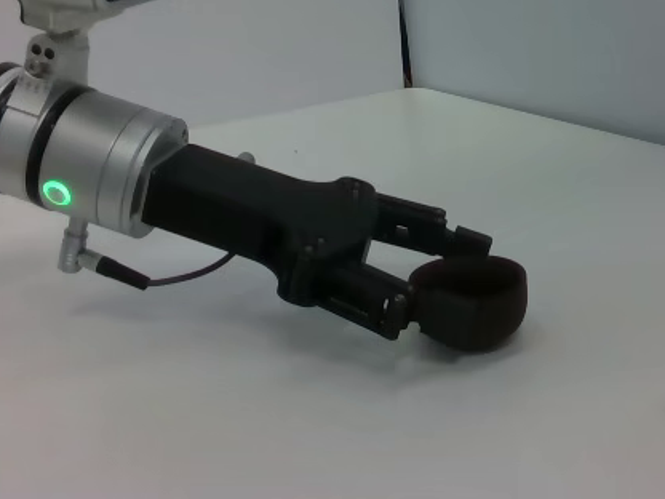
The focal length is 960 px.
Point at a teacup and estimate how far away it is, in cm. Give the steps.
Position in the image: (472, 304)
Endpoints: (411, 304), (526, 304)
Size in pixels = 526 − 411 = 115 px
Actual size ≈ 5.0 cm
Distance from the camera = focal length × actual size / size in pixels = 960 × 5.0 / 115 = 41.7 cm
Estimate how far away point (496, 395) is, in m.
0.377
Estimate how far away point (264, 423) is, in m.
0.369
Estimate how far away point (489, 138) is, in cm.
76.1
